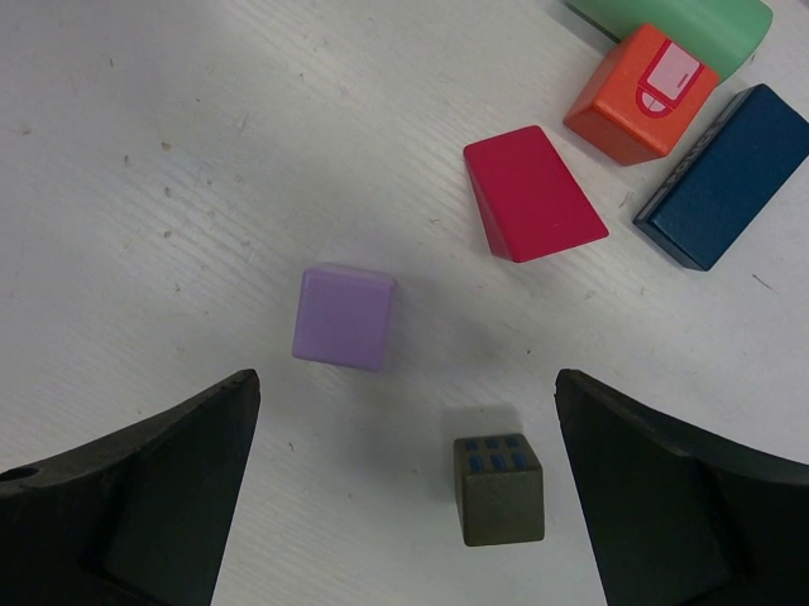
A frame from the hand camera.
Which way would a fan aimed from the small purple wooden cube located at (346, 302) at the dark cube located at (498, 470) push the air, left or right as seen by the camera? Return JSON. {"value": "right"}
Which edge should a side-to-side scan start from, right or left, if the small purple wooden cube located at (346, 302) is meant to come after the dark cube located at (498, 470)? Return JSON. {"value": "right"}
